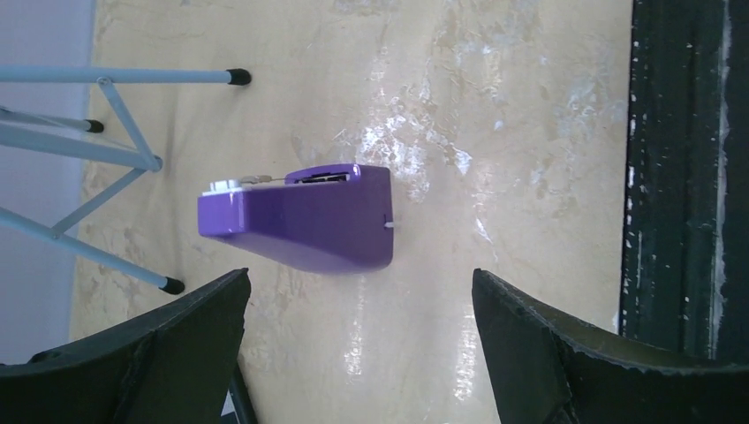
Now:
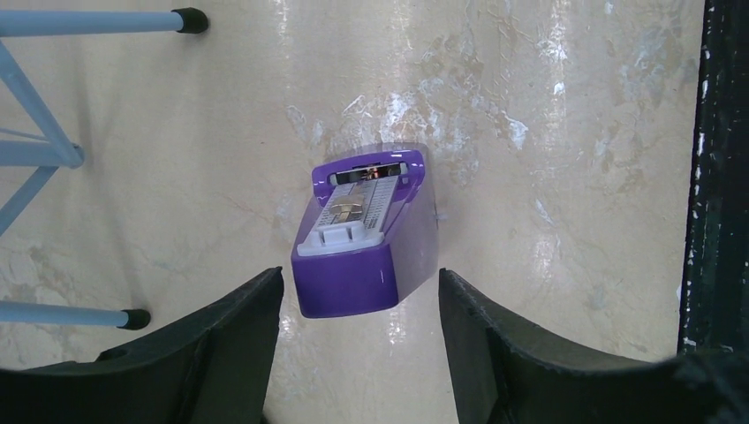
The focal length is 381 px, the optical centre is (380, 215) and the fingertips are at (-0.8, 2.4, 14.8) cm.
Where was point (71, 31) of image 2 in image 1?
[155, 81]
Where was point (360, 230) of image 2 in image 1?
[237, 182]
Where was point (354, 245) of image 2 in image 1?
[228, 190]
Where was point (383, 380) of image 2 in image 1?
[340, 366]
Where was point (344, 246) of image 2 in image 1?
[223, 191]
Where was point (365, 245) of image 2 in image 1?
[234, 190]
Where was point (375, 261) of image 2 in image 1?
[240, 201]
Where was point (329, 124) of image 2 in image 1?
[320, 150]
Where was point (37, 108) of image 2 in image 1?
[132, 127]
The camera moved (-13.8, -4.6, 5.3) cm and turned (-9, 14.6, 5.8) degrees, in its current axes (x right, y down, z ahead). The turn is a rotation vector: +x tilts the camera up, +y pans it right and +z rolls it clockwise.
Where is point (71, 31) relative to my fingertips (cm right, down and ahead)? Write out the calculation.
In image 1: (155, 81)
Lens distortion: small
With the camera's turn undone = (155, 81) rotated by (9, -14.6, -5.8) degrees = (-52, 4)
Shift in x = -52 - 71 = -123 px
Pixels from centre = -52 - 380 = -432 px
Depth = (focal length · move right - pixels from centre · move ahead) / shift = (381 · (-13.8) - (-432) · 5.3) / (-123) = (-5257.8 - (-2289.6)) / (-123) = -2968.2 / (-123) = 24.1 cm
Right of the camera ≈ -19.9 cm
Down from the camera ≈ -11.8 cm
From the fingertips = (right, down, depth) - fingertips = (-19.9, -11.8, 24.1) - (-0.8, 2.4, 14.8) = (-19.1, -14.2, 9.3) cm
Would the fingertips close on that exact spot? no
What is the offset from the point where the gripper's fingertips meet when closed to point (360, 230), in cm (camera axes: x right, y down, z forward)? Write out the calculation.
In image 1: (237, 182)
Lens distortion: small
With the camera's turn undone = (237, 182) rotated by (9, -14.6, -5.8) degrees = (99, 133)
Shift in x = 99 - 360 = -261 px
Pixels from centre = 99 - 380 = -281 px
Depth = (focal length · move right - pixels from centre · move ahead) / shift = (381 · (-13.8) - (-281) · 5.3) / (-261) = (-5257.8 - (-1489.3)) / (-261) = -3768.5 / (-261) = 14.4 cm
Right of the camera = (x - centre x) · depth / focal length = (360 - 380) · 14.4 / 381 = -0.8 cm
Down from the camera = (y - centre y) · depth / focal length = (230 - 215) · 14.4 / 381 = 0.6 cm
From the fingertips = (right, down, depth) - fingertips = (-0.8, 0.6, 14.4) - (-0.8, 2.4, 14.8) = (0.0, -1.8, -0.4) cm
Would the fingertips close on that exact spot? maybe
